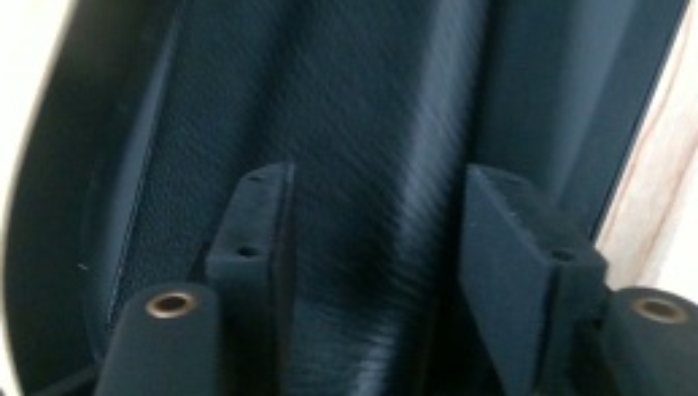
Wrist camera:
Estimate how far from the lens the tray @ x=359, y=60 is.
14.2 centimeters
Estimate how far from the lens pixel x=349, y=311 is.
13.3 centimeters
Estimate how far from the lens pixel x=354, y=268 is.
13.3 centimeters
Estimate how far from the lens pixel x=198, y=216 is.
16.6 centimeters
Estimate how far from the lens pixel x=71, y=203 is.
18.4 centimeters
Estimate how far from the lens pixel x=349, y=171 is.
13.7 centimeters
